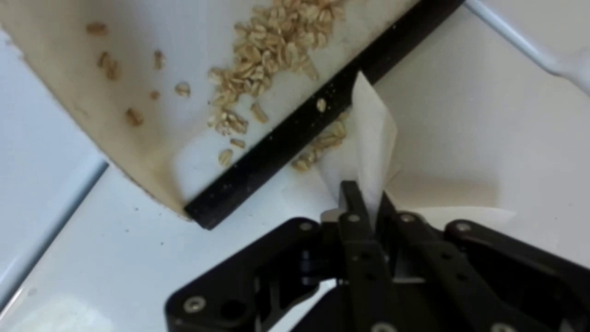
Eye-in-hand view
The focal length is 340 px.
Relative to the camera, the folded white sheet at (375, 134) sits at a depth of 0.16 metres.
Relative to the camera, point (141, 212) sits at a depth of 0.16 metres.
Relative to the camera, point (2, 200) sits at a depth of 0.15 metres.
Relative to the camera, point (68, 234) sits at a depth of 0.16 metres.
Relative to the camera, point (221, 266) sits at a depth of 0.10 metres.
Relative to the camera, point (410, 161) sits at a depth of 0.18 metres.
